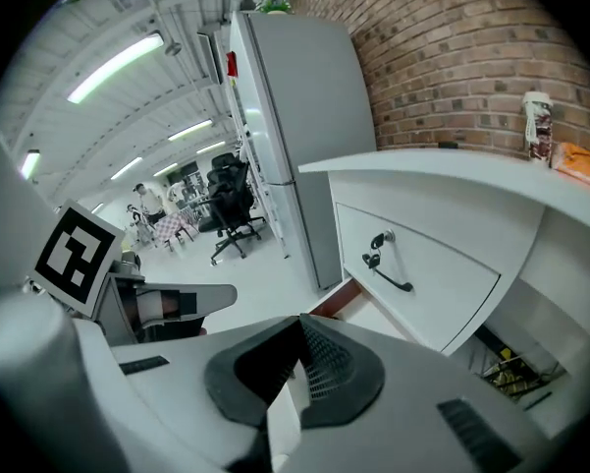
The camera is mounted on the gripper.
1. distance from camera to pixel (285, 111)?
The estimated depth of pixel (285, 111) from the camera is 468 millimeters.
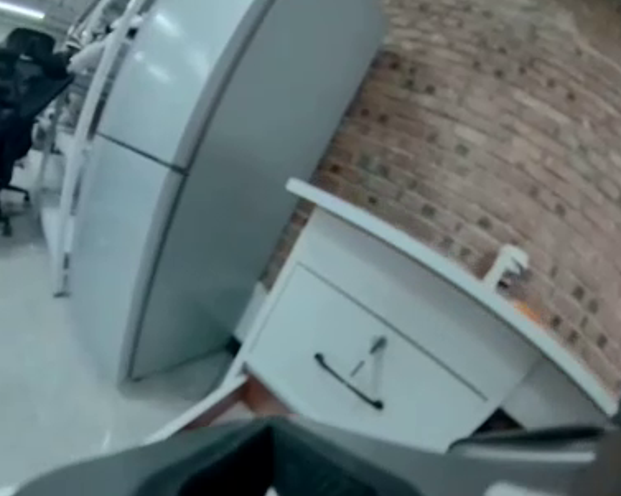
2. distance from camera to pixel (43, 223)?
The estimated depth of pixel (43, 223) from the camera is 830 millimeters.
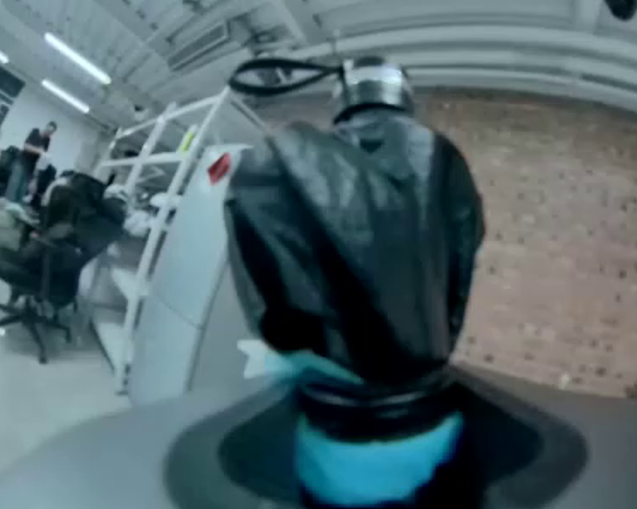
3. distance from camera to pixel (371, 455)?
The estimated depth of pixel (371, 455) from the camera is 67 millimeters.
